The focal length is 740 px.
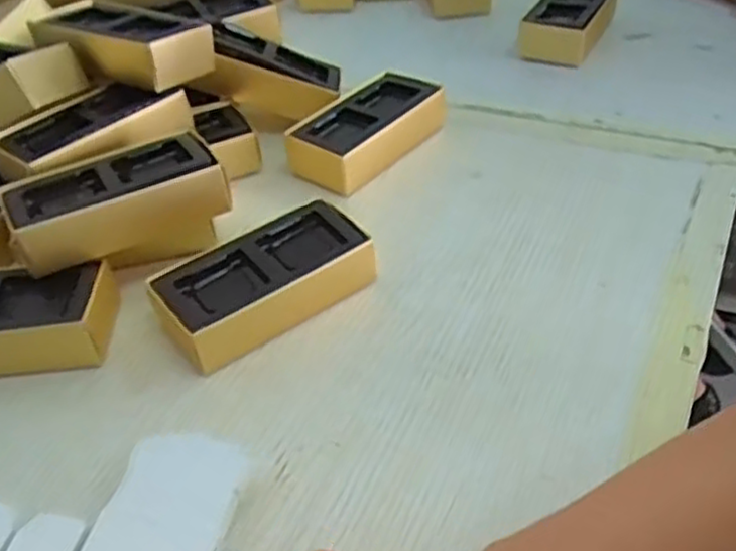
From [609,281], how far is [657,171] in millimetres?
127

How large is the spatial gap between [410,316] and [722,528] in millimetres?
197

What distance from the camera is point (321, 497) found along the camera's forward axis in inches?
12.66

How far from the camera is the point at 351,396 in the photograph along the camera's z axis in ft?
1.19

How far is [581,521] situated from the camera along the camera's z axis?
0.25 m

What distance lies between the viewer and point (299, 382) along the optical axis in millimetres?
373

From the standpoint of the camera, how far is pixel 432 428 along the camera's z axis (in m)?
0.35

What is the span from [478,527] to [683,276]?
0.650 ft

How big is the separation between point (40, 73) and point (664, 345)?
1.294ft

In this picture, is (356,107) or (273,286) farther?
(356,107)

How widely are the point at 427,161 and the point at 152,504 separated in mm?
302

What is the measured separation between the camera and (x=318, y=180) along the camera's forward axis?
509 millimetres

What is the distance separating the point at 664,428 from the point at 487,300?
11.6 centimetres

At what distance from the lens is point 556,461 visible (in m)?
0.33

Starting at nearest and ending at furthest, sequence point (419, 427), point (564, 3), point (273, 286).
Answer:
1. point (419, 427)
2. point (273, 286)
3. point (564, 3)

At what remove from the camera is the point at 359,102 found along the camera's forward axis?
54.5cm

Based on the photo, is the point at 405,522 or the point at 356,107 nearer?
the point at 405,522

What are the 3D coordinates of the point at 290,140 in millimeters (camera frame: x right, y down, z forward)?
(-52, -90, 503)

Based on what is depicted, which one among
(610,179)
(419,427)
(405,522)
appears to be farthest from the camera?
(610,179)

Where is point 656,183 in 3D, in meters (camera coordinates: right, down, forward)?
(0.188, -0.060, 0.479)

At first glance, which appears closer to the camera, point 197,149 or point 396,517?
point 396,517

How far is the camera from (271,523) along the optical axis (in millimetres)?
312

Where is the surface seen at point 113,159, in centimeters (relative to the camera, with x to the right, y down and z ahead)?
(-14.9, -6.7, 44.0)
